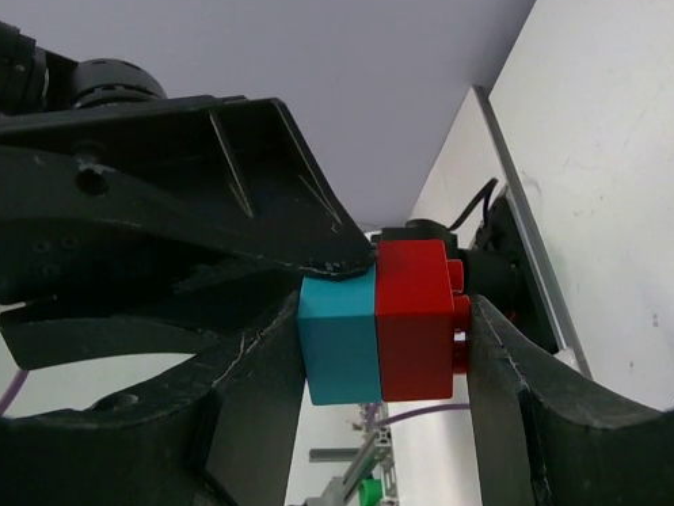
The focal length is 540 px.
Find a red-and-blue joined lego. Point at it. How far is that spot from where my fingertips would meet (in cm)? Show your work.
Where the fingertips would meet: at (387, 303), depth ≈ 14.9 cm
Red-and-blue joined lego: at (391, 349), depth ≈ 13.1 cm
Forward = object depth − fingertip depth = 13.1 − 14.9 = -1.8 cm
Right of the fingertips ≈ 0.2 cm
Down from the fingertips ≈ 0.9 cm
Distance = √(forward² + right² + down²) = √((-1.8)² + 0.2² + 0.9²) = 2.0 cm
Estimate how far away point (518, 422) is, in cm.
7.7
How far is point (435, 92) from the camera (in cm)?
72.6
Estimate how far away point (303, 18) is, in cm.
62.6
